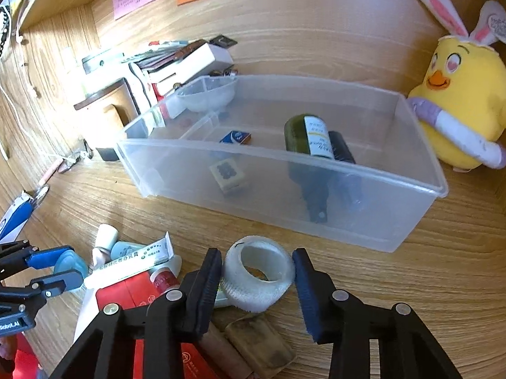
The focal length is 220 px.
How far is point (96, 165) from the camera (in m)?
0.294
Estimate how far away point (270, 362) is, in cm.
9.1
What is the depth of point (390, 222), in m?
0.119
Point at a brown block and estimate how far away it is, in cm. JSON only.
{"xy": [259, 345], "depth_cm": 9.9}
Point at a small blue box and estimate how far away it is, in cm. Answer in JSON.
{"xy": [236, 137], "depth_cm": 25.0}
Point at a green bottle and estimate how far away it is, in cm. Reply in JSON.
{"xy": [308, 137], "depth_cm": 16.6}
